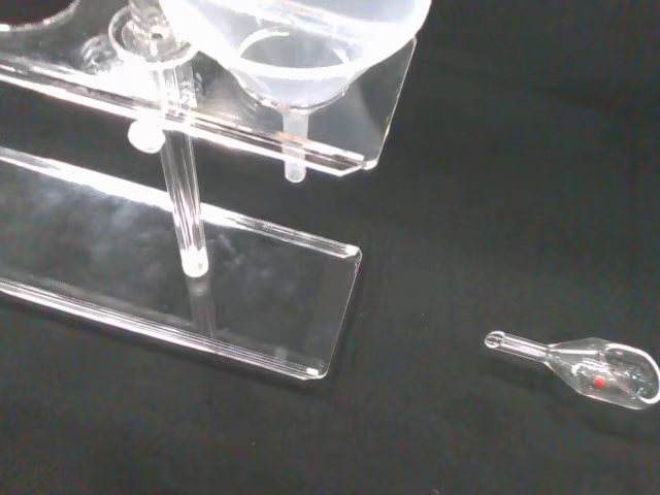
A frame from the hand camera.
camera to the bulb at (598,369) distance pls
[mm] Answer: 386 millimeters
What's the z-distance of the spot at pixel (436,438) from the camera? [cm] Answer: 36.7 centimeters
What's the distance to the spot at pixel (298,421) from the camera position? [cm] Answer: 36.4 centimeters
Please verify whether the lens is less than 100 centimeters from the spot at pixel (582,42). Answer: yes
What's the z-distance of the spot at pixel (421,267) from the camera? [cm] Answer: 42.7 centimeters
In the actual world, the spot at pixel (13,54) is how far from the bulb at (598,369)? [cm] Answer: 35.0 centimeters
